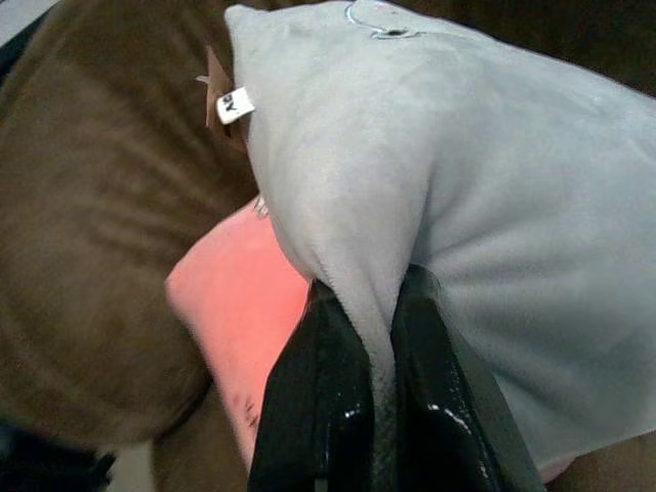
Out of point (508, 104) and point (313, 319), which one is the farther away? point (508, 104)
camera to point (114, 314) distance pls
Use cm. Just the number. 44.0
Next: point (500, 334) or point (116, 234), which is closer to the camera? point (500, 334)
In this picture, how far from the camera is point (492, 46), in cm? Just the number. 15.3
Distance from point (114, 314) to point (492, 46), in cm? Just the number. 43.2
